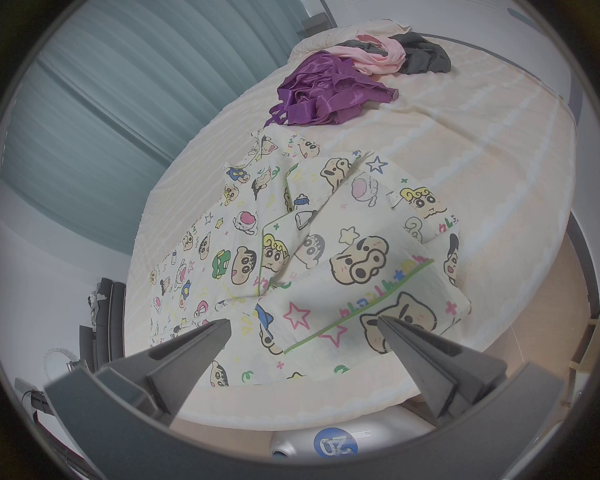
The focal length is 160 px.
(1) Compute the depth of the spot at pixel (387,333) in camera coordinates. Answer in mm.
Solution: 76
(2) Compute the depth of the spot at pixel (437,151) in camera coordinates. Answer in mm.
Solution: 150
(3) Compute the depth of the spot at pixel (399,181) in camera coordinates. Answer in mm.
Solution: 160
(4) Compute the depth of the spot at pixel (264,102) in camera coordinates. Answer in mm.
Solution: 478
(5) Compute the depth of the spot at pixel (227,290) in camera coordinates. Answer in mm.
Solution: 208
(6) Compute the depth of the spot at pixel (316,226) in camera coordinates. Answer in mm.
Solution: 194
